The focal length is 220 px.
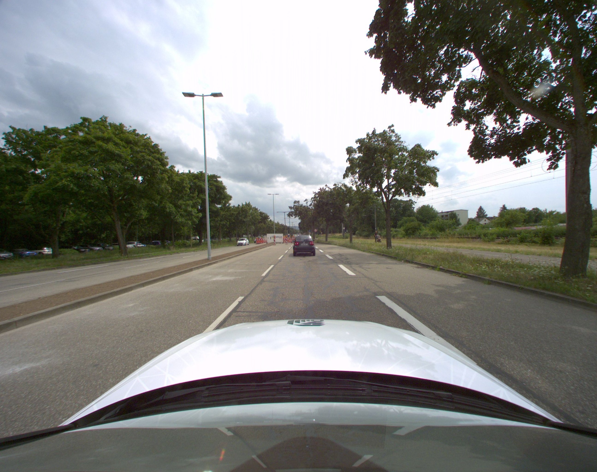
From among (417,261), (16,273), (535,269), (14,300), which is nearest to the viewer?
(14,300)

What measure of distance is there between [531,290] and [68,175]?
80.2 ft

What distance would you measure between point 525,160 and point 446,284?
18.8ft

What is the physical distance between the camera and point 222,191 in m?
43.3

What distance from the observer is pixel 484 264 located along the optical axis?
840cm

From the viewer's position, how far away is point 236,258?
15649 mm

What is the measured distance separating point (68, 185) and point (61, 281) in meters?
9.85

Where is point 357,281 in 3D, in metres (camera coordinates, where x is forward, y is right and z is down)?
(7.26, 1.77, 1.51)

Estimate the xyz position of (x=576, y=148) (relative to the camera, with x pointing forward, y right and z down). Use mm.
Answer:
(5616, 6879, -2126)

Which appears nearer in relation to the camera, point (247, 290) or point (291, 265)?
point (247, 290)

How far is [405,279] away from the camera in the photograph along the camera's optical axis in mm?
7509

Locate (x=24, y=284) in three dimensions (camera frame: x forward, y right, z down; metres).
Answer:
(8.83, -10.99, 1.95)

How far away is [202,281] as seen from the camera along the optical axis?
7.86 m

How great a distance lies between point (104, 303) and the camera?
531cm

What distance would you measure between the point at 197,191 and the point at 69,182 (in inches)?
1253

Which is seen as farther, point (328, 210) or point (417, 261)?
point (328, 210)

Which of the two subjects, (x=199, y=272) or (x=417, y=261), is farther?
(x=417, y=261)

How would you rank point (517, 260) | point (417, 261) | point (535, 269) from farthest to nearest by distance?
point (417, 261) → point (517, 260) → point (535, 269)

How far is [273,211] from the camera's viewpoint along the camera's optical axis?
154 feet

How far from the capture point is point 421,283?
6832 millimetres

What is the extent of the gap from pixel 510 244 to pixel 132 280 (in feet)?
82.3

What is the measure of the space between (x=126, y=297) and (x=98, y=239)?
5838cm

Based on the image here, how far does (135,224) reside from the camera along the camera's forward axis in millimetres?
36822
